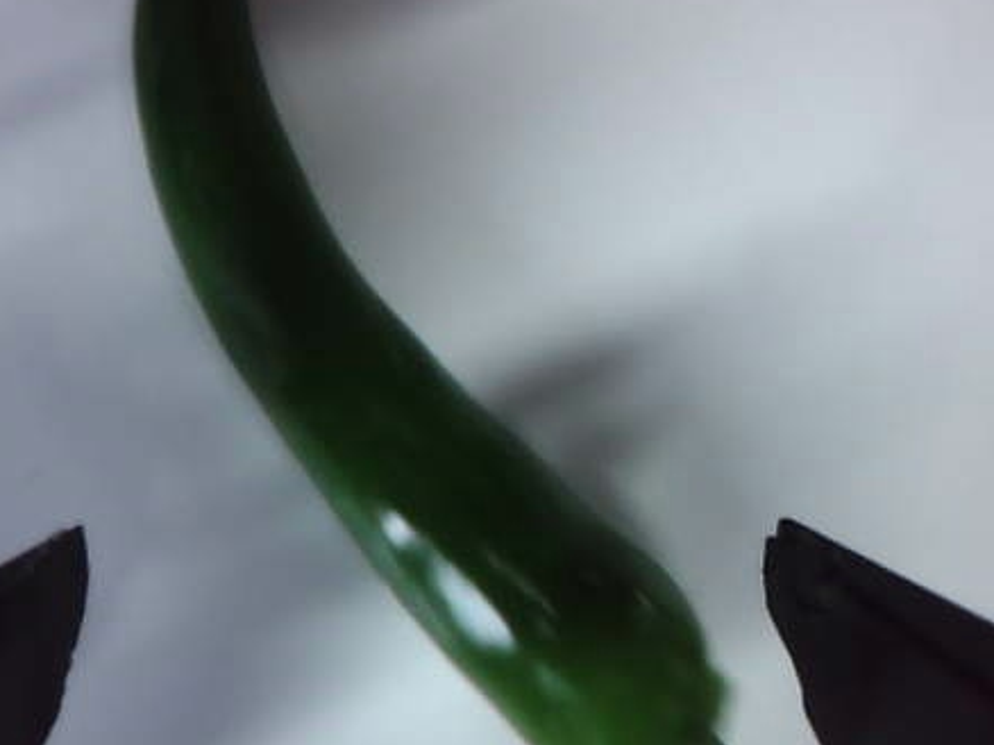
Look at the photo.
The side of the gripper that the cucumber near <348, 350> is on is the left.
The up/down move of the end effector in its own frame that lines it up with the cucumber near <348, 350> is 0.023 m up.
